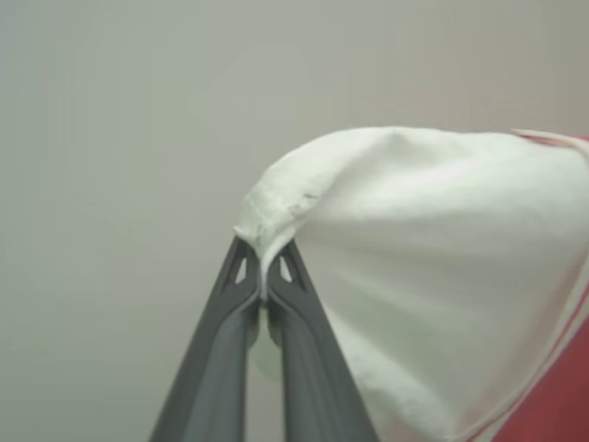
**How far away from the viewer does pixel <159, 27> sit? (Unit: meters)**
Approx. 0.239m.

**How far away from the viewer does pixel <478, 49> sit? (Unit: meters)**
Approx. 0.265m.

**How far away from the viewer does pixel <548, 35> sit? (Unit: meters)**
Approx. 0.268m.

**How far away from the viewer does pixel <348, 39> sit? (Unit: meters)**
Approx. 0.256m.

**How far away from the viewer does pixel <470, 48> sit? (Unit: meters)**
Approx. 0.265m.

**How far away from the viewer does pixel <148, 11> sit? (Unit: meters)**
Approx. 0.239m.

